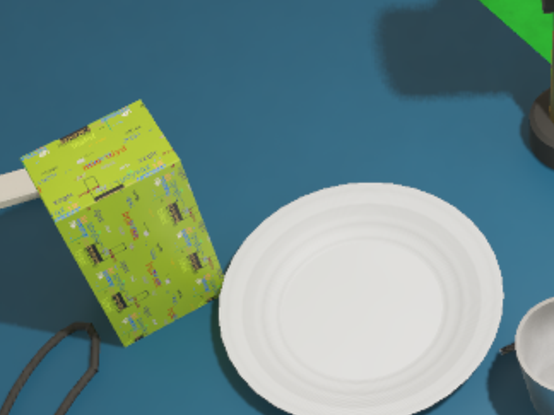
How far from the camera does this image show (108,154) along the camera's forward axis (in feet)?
2.658

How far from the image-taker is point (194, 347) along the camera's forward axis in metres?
0.906

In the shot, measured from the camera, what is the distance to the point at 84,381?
89.7 centimetres

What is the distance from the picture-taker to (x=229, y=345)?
87.5 cm

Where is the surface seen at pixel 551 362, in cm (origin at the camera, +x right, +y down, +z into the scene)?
(20.4, 11.6, 83.7)

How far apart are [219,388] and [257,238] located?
0.128 meters

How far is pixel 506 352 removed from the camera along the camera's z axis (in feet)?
2.781

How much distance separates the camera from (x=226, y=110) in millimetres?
1050

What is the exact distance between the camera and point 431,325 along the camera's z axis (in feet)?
2.877

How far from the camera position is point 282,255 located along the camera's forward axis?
0.931 m

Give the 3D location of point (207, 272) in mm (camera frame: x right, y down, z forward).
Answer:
(-53, 51, 900)

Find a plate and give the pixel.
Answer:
[361, 303]
